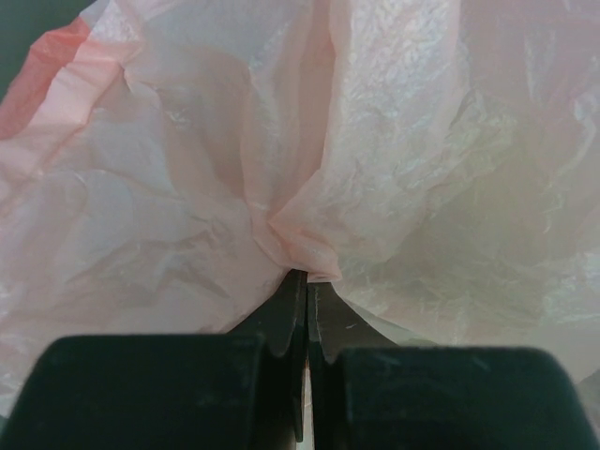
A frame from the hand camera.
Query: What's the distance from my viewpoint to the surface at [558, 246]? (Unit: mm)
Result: Estimated at 174 mm.
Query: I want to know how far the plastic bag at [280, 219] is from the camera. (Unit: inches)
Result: It's about 6 in away.
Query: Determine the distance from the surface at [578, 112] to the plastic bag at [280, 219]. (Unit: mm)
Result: Just about 146 mm.
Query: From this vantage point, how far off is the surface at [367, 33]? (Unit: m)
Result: Somewhere near 0.14 m.
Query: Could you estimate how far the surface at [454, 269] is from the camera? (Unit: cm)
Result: Close to 18 cm.
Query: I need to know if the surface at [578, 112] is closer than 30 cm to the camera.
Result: yes
